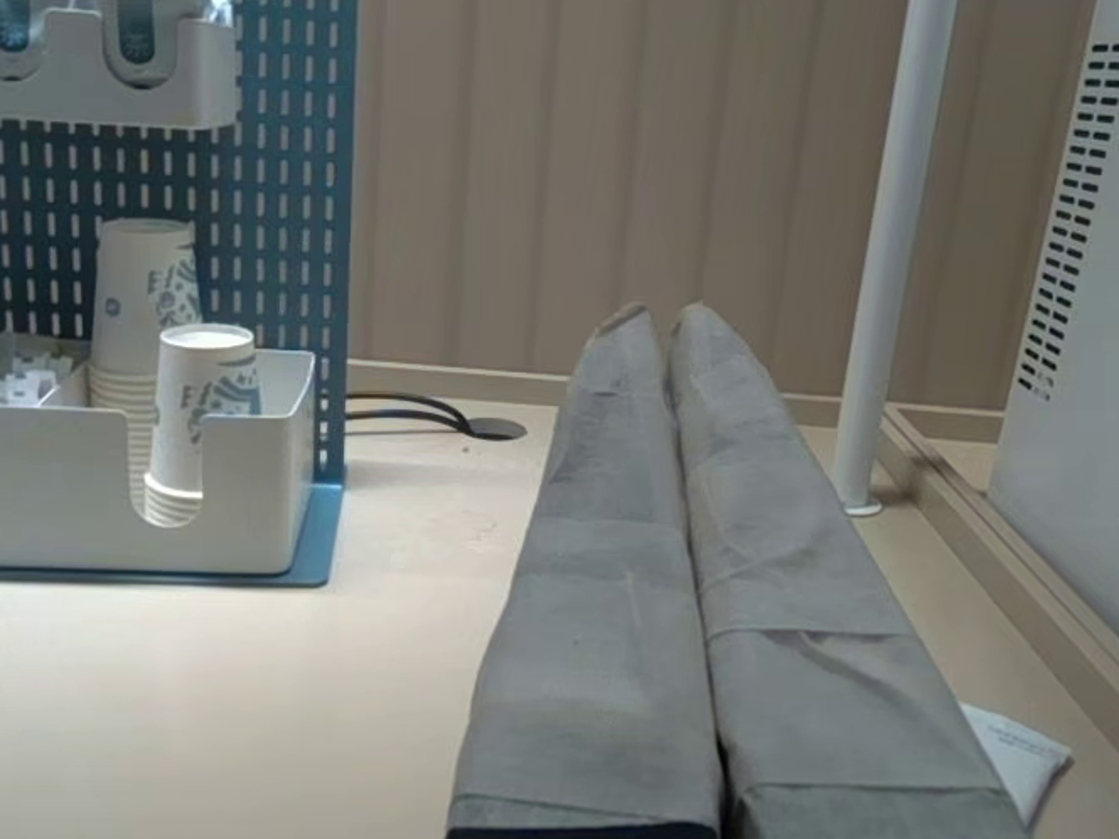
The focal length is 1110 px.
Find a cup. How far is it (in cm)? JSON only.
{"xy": [204, 363], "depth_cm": 61.8}
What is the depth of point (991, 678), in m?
0.626
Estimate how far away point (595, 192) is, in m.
0.987
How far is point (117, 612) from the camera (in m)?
0.607
